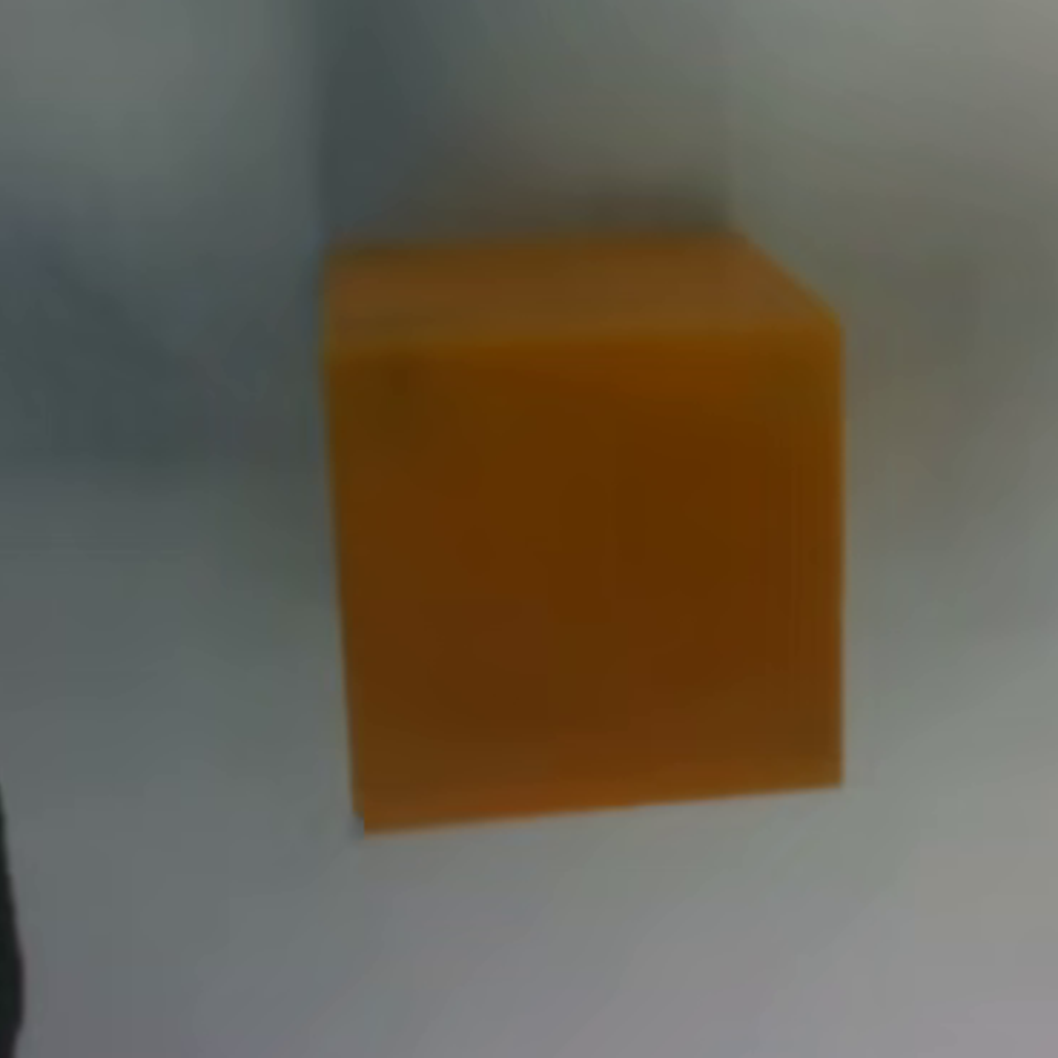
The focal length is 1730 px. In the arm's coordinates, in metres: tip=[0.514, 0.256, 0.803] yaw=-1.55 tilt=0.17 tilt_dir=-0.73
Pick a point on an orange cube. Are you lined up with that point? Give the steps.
Orange cube: pixel (589, 428)
Spot straight below the gripper: (577, 688)
Offset right in the image ≈ 0.001 m
Offset up in the image ≈ 0.021 m
Image right, in the arm's axes = (cos(yaw), sin(yaw)) = (cos(-1.55), sin(-1.55)) = (0.021, -1.000)
Image up, in the arm's axes = (-sin(yaw), cos(yaw)) = (1.000, 0.021)
Move = offset right × image right + offset up × image up = 0.001 × (0.021, -1.000) + 0.021 × (1.000, 0.021) = (0.021, -0.001) m
Goal = tip + move = (0.514, 0.256) + (0.021, -0.001) = (0.535, 0.255) m
Length of the move = √(0.021² + (-0.001)²) = 0.021 m
Lined up (within 0.02 m)? 0.021 ≥ 0.02, so no
